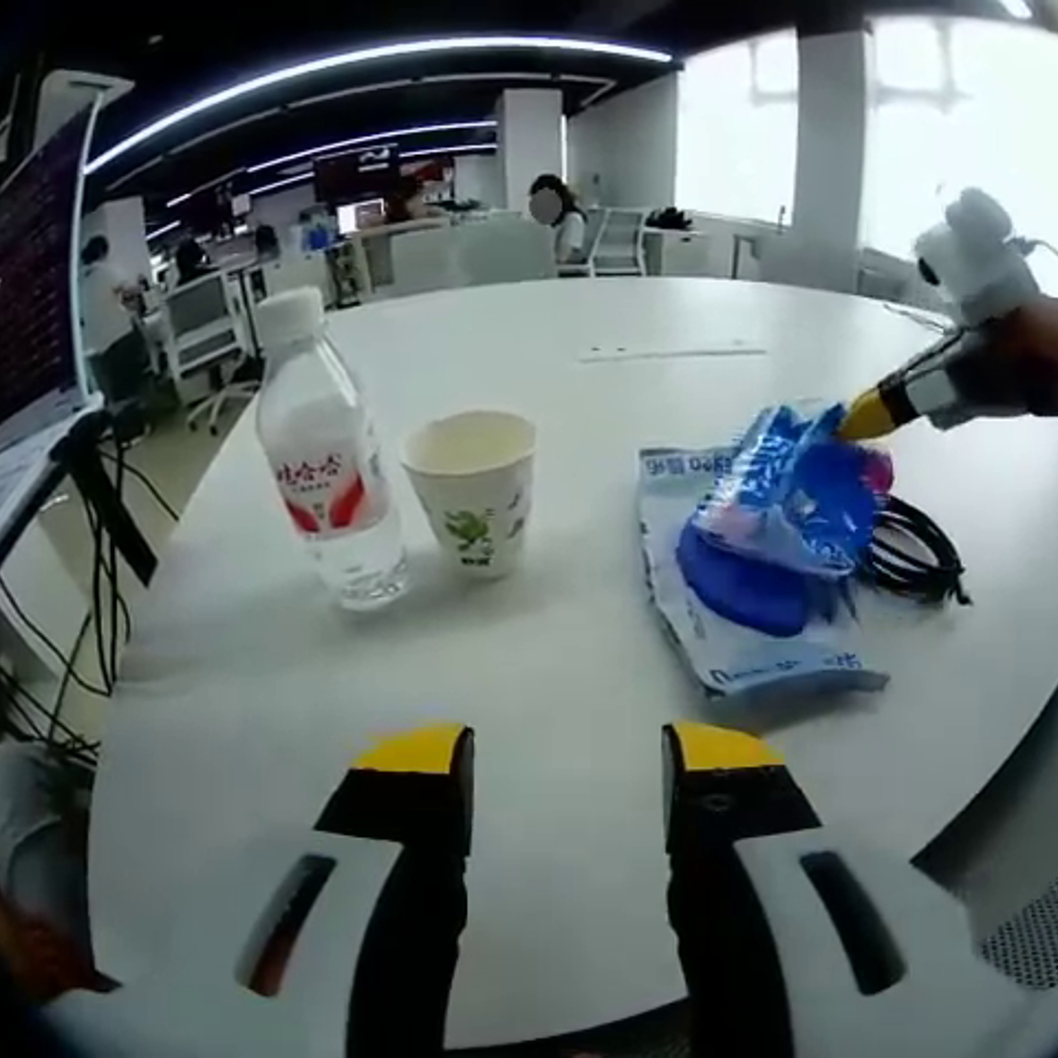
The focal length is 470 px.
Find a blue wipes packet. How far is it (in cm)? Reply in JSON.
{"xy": [799, 497], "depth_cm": 25.1}
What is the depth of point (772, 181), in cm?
264.4
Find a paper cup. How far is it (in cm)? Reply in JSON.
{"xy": [474, 483], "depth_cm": 22.2}
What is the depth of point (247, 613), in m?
0.246
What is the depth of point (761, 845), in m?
0.061
